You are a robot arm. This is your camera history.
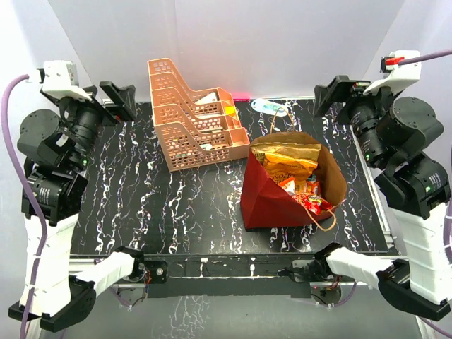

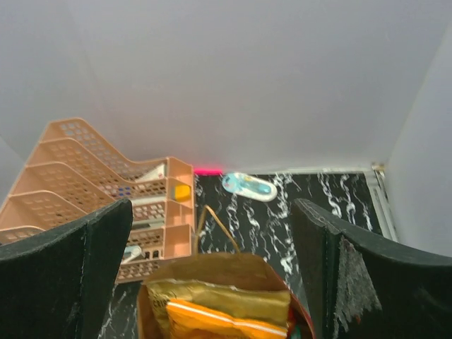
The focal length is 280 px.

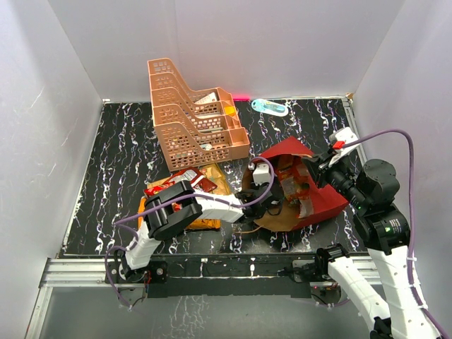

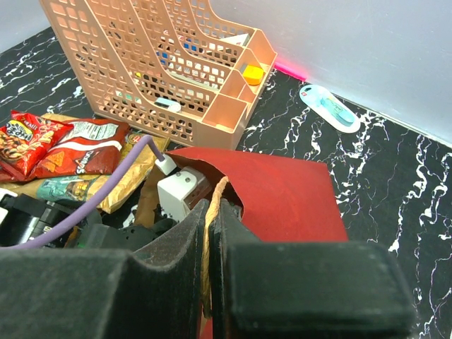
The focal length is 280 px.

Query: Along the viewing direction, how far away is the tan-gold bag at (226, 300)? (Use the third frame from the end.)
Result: Approximately 15.4 inches
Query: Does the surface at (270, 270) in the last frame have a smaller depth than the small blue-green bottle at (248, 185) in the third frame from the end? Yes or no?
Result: Yes
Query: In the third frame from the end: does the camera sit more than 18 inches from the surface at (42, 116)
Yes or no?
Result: Yes
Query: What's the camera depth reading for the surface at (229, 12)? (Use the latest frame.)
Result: Approximately 27.7 inches
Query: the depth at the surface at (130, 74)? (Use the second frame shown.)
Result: Approximately 27.2 inches
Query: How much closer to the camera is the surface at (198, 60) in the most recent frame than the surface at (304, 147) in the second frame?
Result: 8.6 inches
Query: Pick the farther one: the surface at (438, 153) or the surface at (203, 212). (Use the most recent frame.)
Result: The surface at (438, 153)
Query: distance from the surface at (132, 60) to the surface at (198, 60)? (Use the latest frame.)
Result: Approximately 5.3 inches
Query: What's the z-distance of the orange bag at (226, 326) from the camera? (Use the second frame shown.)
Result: Approximately 14.9 inches
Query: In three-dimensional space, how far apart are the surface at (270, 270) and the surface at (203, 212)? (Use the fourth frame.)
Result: Approximately 3.7 inches
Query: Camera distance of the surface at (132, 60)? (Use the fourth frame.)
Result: Approximately 21.4 inches
